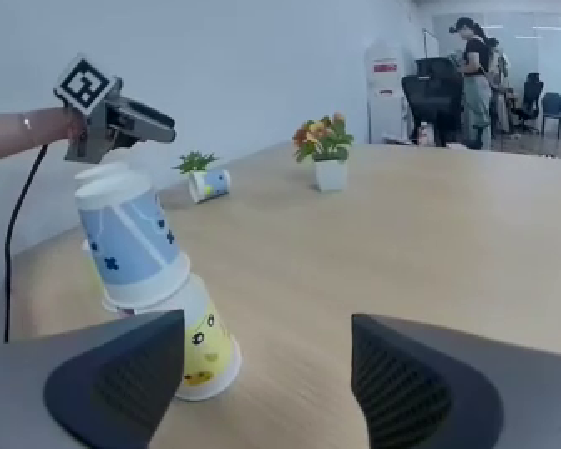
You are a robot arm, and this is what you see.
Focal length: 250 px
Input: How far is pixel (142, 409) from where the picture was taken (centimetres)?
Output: 6.7
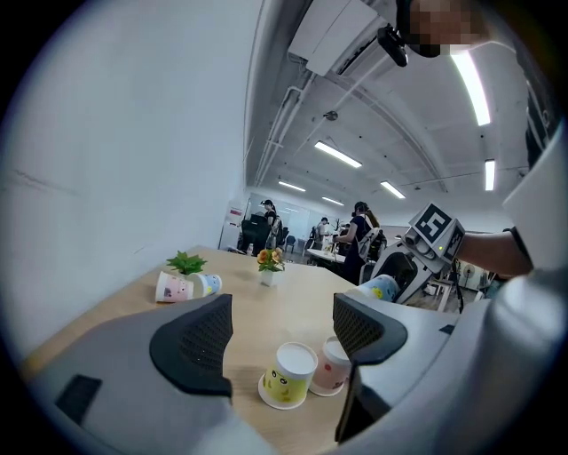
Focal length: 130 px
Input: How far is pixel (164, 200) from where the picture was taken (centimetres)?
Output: 41.4
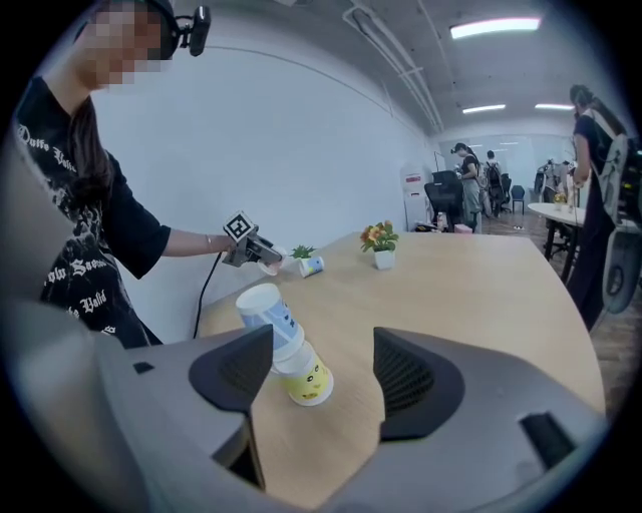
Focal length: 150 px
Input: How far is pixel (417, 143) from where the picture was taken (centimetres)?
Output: 264.3
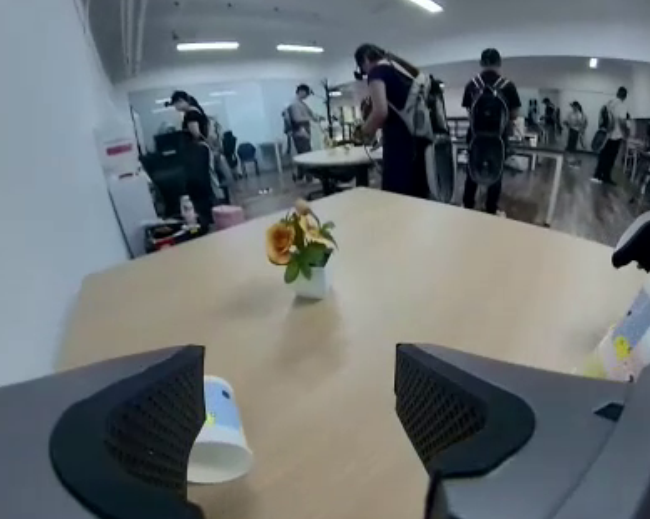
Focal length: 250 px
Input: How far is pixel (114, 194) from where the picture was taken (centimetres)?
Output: 143.4
